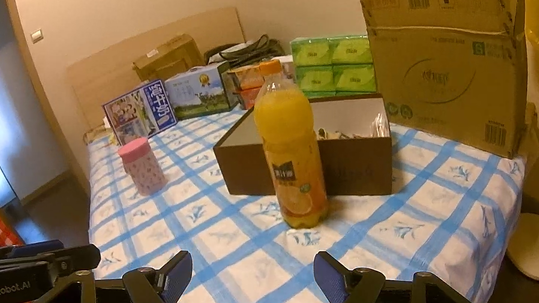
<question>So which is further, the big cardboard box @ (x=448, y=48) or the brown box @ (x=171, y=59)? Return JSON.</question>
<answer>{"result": "brown box"}</answer>
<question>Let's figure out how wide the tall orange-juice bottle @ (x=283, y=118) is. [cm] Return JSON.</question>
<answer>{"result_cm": 8.1}</answer>
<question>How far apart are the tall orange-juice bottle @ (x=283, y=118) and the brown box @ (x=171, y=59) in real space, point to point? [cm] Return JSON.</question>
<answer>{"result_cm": 152.7}</answer>
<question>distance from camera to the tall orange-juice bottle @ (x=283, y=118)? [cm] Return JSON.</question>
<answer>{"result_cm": 37.8}</answer>
